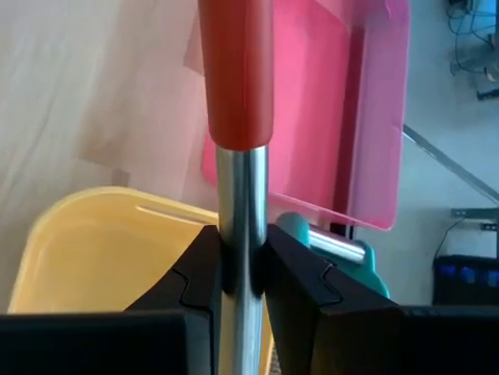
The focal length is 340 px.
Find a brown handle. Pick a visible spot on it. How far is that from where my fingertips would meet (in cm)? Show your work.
Where the fingertips would meet: at (248, 243), depth ~ 10.9 cm
Brown handle: at (235, 20), depth ~ 6.4 cm
Ahead = object depth - fingertip depth = 6.4 - 10.9 = -4.5 cm
Right of the fingertips ~ -0.7 cm
Down from the fingertips ~ -5.0 cm
Distance = sqrt(ahead**2 + right**2 + down**2) = sqrt((-4.5)**2 + (-0.7)**2 + (-5.0)**2) = 6.8 cm
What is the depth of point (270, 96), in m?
0.07
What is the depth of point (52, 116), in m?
0.21
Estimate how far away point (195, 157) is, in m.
0.28
